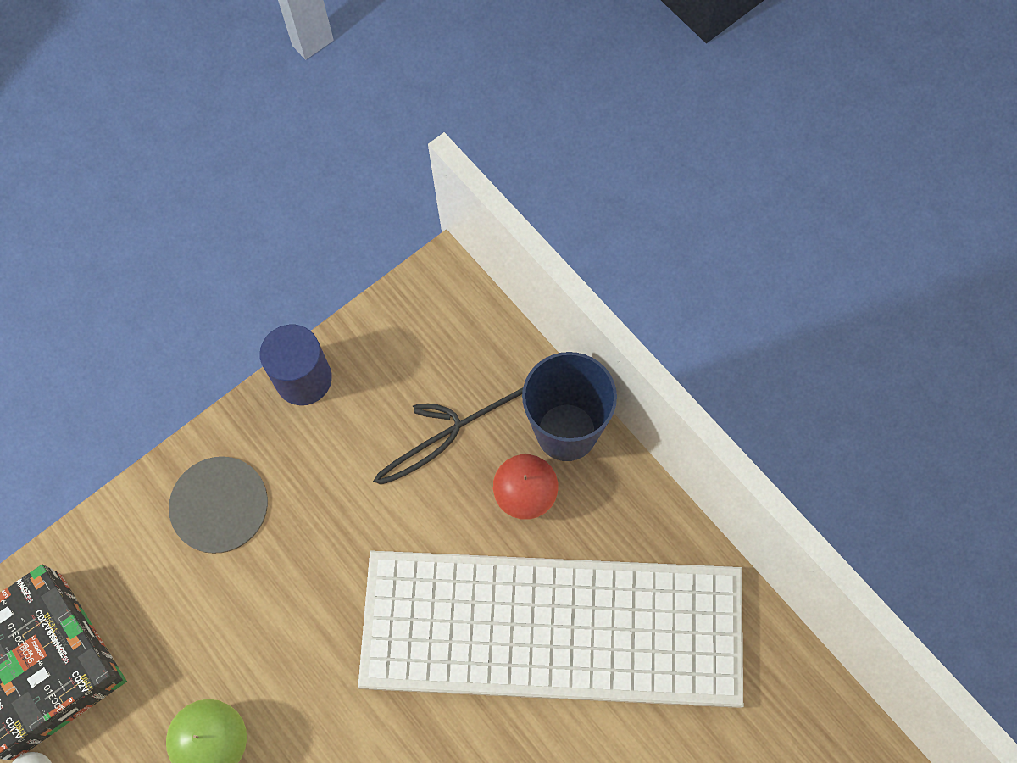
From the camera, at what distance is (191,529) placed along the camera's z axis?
123.6cm

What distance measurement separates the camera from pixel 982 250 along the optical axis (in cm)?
225.1

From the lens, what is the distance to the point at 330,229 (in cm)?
229.2

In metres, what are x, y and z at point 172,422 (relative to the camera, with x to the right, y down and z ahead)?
(-0.581, 0.071, 2.174)

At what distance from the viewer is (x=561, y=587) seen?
1196 millimetres

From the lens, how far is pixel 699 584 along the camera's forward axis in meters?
1.194

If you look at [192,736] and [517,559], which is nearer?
[192,736]

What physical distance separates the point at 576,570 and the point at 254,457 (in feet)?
1.124

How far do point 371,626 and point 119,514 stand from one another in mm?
280

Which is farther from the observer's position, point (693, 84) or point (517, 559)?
point (693, 84)

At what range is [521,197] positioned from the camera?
230.5 centimetres

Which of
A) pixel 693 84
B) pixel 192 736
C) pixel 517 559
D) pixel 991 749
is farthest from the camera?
pixel 693 84

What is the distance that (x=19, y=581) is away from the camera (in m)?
1.174

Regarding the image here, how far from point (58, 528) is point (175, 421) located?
3.096 ft

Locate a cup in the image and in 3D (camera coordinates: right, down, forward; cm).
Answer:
(569, 403), at (6.1, 2.3, 126.8)

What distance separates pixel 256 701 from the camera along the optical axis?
3.882 ft

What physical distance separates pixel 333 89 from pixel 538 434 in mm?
1403

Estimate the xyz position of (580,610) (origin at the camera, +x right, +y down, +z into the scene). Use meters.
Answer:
(0.068, 0.217, 1.188)
